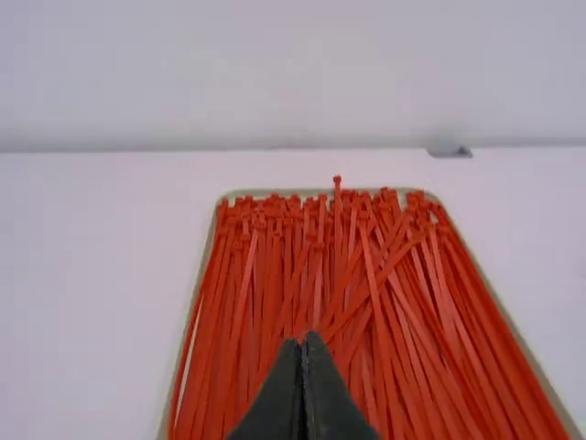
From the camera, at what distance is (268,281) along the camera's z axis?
0.310 m

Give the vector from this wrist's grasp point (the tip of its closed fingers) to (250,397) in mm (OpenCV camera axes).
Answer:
(-34, 80, 139)

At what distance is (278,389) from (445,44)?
21.45 inches

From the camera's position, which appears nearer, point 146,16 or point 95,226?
point 95,226

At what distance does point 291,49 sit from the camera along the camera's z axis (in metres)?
0.485

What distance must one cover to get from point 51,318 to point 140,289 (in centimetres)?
7.1

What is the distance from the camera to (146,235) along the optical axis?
0.381 m

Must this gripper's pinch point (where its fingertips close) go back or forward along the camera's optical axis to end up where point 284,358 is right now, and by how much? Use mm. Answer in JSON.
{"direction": "back", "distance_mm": 17}

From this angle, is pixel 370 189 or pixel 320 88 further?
pixel 320 88

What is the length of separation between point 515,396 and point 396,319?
9.1 cm

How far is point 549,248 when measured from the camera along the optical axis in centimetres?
37.2

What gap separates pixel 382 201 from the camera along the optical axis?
403 mm

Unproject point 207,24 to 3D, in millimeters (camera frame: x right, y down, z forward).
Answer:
(-122, -259, 462)

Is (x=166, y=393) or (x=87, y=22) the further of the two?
(x=87, y=22)

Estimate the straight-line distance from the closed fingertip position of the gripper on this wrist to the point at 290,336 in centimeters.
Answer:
17.9

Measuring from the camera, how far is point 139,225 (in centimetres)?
39.2

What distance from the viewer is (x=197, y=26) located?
46.3 centimetres

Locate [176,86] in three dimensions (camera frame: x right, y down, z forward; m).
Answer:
(-0.178, -0.195, 0.506)

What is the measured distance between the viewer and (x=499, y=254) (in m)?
0.365

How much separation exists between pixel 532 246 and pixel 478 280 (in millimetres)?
107

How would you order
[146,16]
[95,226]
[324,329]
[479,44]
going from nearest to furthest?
[324,329], [95,226], [146,16], [479,44]

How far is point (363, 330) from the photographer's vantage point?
0.878 feet

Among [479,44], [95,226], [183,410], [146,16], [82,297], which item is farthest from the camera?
[479,44]

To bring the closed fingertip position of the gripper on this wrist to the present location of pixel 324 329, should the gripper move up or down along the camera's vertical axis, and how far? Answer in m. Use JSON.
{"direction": "down", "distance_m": 0.046}

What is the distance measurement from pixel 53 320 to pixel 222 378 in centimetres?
16.1

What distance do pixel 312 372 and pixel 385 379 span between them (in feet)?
0.635

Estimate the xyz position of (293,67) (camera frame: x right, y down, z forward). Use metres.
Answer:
(-0.010, -0.218, 0.498)
